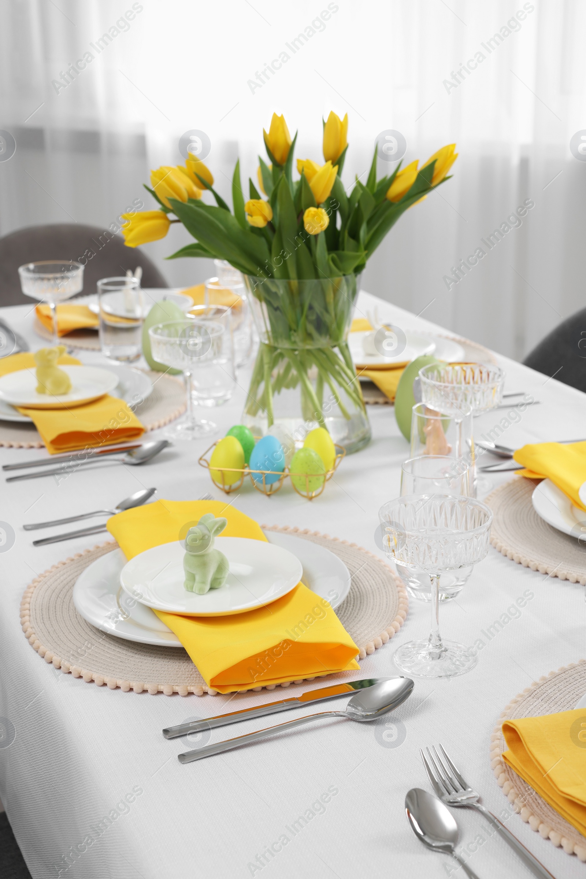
estimated width of the folded yellow napkin at (x=251, y=632) - 13 centimeters
the round woven placemat at (x=173, y=663) span - 36 centimeters
the silver spoon at (x=355, y=709) tip-to-tip length - 21 centimeters
